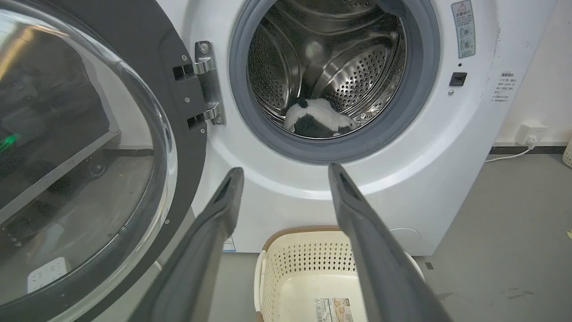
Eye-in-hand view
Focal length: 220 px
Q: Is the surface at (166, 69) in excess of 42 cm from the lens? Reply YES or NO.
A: NO
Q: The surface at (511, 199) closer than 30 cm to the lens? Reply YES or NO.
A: NO
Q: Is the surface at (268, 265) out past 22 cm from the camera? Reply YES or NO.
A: YES
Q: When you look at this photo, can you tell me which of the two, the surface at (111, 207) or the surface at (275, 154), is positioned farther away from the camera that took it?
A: surface at (275, 154)
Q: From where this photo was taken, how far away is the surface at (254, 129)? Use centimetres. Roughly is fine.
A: 42
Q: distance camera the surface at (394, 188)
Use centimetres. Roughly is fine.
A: 45
